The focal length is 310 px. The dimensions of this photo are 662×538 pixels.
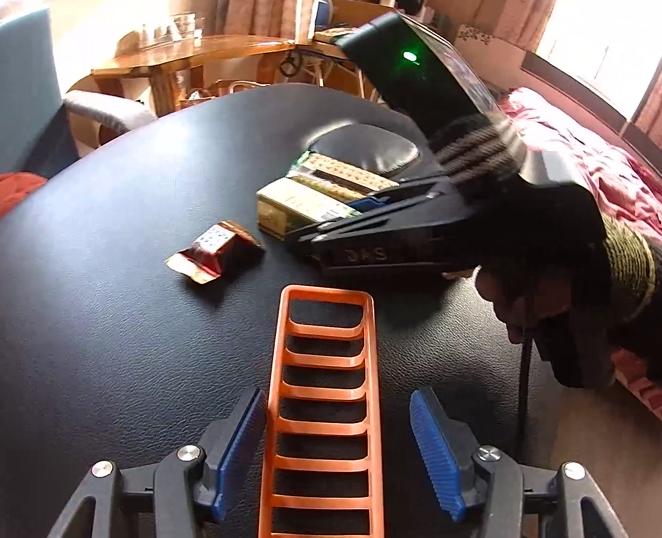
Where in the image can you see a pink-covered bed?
(622, 175)

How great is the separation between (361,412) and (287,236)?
0.416 feet

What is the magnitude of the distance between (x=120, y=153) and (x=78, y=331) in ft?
0.805

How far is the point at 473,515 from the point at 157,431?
14.5 cm

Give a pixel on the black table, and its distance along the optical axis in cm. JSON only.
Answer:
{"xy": [92, 311], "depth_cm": 16.1}

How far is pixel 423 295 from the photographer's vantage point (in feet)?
0.692

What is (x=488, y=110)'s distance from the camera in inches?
3.52

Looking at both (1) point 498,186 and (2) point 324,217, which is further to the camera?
(2) point 324,217

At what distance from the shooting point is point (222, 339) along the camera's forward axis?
16.6 cm

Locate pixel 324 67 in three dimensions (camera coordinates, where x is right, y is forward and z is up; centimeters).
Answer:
(-4.1, 141.7, 109.3)

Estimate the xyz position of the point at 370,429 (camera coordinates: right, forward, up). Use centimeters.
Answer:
(1.8, 13.1, -7.5)

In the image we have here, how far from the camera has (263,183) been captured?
0.272 m

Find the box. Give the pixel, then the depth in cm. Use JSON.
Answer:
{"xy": [283, 210], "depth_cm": 20.7}

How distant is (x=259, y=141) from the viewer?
12.91 inches

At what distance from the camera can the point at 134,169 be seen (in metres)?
0.270

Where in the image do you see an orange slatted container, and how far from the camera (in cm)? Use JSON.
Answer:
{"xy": [323, 412], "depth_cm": 14.7}

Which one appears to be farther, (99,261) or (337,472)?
(99,261)

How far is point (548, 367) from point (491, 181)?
0.176m

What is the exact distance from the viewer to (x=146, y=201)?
0.237 metres

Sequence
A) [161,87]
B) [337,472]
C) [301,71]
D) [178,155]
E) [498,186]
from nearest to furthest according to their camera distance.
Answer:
[498,186], [337,472], [178,155], [161,87], [301,71]

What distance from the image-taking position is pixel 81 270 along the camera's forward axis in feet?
0.591
